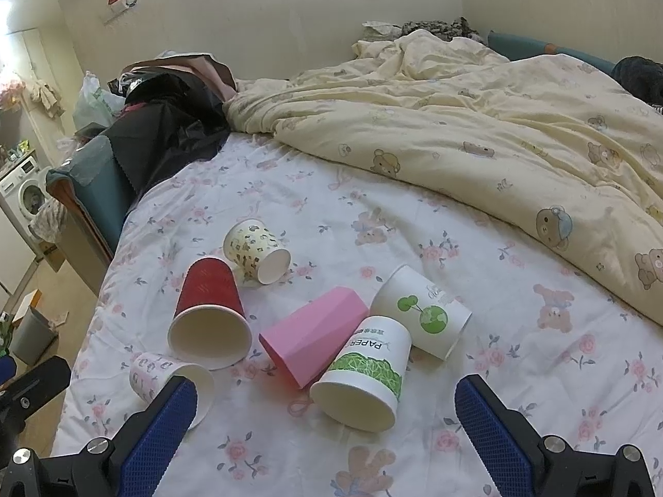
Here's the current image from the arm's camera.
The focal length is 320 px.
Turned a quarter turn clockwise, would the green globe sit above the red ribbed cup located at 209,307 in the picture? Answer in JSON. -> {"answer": "no"}
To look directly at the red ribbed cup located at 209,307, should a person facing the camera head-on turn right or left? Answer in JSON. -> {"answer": "right"}
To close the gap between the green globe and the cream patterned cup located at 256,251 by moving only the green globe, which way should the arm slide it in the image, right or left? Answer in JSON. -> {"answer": "left"}
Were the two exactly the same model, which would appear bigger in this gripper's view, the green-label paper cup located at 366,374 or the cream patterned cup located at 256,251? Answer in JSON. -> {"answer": "the green-label paper cup"}
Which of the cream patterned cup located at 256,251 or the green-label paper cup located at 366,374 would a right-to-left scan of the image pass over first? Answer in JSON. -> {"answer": "the green-label paper cup"}
